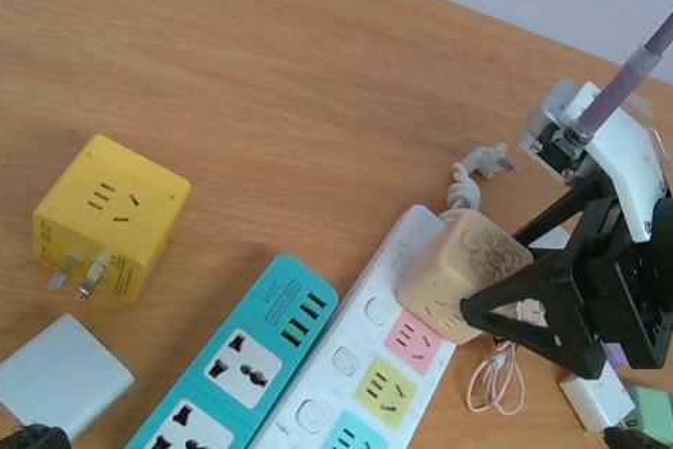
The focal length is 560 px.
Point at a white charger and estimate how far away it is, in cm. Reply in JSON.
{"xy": [59, 381], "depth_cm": 26.7}
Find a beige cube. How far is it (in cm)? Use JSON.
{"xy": [474, 253], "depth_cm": 33.5}
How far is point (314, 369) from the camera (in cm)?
32.3
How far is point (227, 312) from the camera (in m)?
0.35
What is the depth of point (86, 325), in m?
0.31
